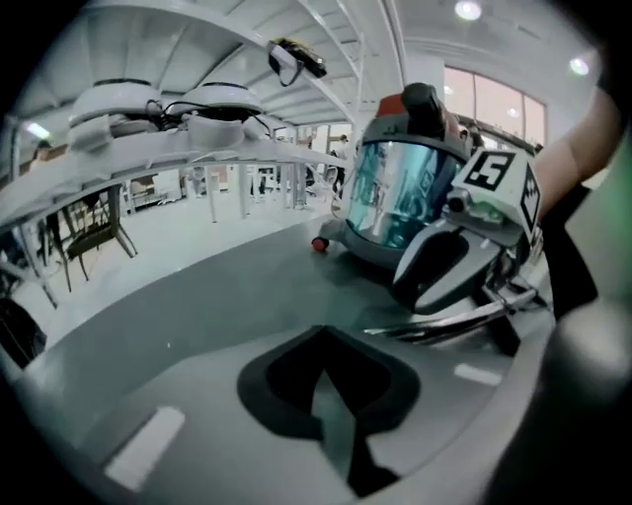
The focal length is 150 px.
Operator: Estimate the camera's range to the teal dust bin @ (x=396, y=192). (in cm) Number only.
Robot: 26.5
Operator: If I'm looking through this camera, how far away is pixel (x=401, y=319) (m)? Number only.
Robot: 0.242
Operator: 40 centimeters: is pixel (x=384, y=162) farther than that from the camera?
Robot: no
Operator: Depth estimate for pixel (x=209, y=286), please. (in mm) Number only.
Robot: 275
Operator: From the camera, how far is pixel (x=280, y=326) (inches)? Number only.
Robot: 8.6
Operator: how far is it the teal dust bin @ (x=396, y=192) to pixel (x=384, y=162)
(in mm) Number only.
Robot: 67
